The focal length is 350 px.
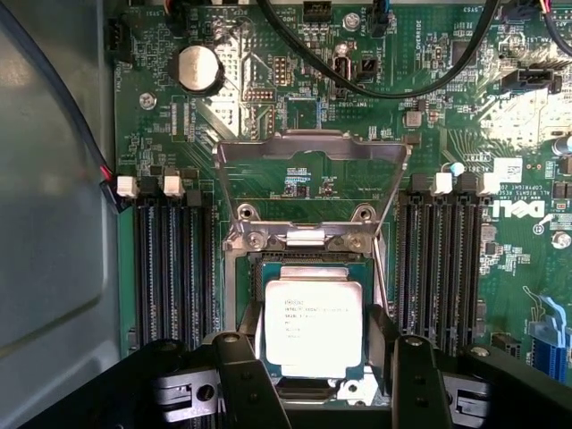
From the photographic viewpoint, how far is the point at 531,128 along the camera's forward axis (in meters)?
0.16

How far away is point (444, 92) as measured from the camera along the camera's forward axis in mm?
161

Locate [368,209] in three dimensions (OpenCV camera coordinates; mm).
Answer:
(39, -4, 165)

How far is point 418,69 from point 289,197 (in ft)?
0.28

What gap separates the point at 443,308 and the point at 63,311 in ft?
0.54

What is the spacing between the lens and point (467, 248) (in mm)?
161

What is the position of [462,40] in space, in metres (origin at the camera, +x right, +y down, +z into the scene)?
(0.081, -0.082, 0.159)

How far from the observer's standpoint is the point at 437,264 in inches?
6.51

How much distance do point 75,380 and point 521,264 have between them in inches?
8.13

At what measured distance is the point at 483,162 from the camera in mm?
163

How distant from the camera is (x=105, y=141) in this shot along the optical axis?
16.1 centimetres

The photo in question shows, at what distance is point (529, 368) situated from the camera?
9.2cm

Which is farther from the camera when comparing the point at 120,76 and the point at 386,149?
the point at 120,76

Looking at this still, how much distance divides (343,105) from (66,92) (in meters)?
0.11

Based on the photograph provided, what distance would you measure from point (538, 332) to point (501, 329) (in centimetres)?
1.5

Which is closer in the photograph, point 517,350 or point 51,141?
point 51,141

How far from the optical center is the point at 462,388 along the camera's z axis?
0.09 metres

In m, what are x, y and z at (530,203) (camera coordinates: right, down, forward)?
(0.115, -0.007, 0.164)

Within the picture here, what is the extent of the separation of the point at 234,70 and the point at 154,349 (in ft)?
0.41

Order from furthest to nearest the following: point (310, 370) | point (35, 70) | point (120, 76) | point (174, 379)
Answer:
point (120, 76), point (310, 370), point (35, 70), point (174, 379)

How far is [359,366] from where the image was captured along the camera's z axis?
0.473ft

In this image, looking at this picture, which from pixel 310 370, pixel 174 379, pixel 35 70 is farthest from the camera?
pixel 310 370

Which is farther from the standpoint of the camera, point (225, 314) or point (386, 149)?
point (225, 314)
